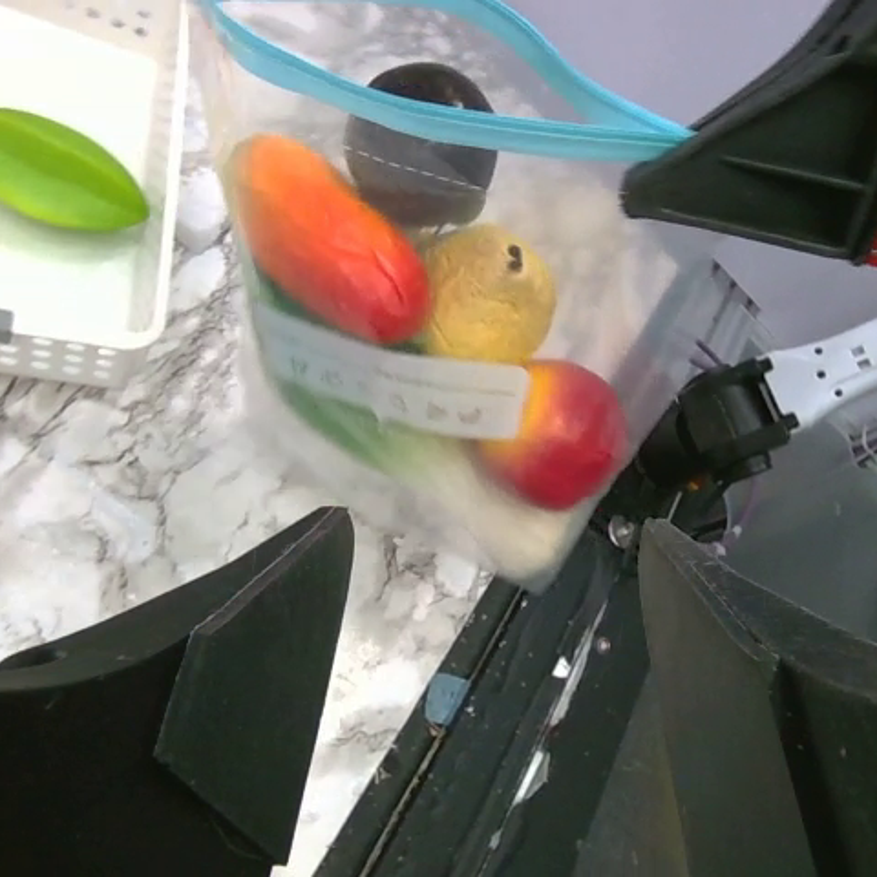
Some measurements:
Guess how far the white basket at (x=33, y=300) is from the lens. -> 41.6 cm
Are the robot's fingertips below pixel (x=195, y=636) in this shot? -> No
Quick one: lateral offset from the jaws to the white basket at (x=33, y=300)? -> Left 27.9 cm
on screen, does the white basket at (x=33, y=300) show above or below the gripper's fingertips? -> Above
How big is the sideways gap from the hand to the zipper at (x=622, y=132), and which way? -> Right 4.1 cm
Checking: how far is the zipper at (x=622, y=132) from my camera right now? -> 24.0 cm
